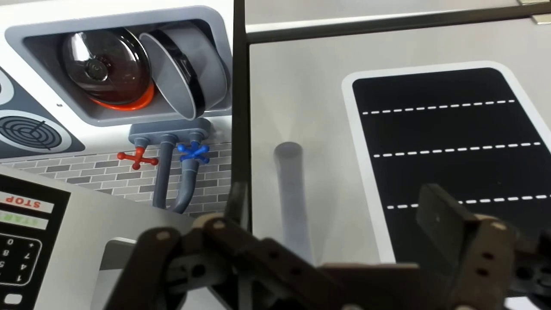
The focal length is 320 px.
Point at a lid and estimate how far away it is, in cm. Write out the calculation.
Location: (106, 63)
Opposite edges: (66, 71), (148, 63)
Apparent size = √((148 − 66)² + (71 − 63)²) = 82 px
Physical size ≈ 11.3 cm
Depth = focal length × physical size ÷ apparent size = 320 × 11.3 ÷ 82 = 44.1 cm
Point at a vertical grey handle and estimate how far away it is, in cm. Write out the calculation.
Location: (287, 152)
Opposite edges: (281, 204), (305, 202)
Apparent size = √((305 − 281)² + (204 − 202)²) = 24 px
Physical size ≈ 1.4 cm
Depth = focal length × physical size ÷ apparent size = 320 × 1.4 ÷ 24 = 18.7 cm
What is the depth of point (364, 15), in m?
0.284
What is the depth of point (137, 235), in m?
0.256
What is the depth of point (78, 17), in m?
0.341
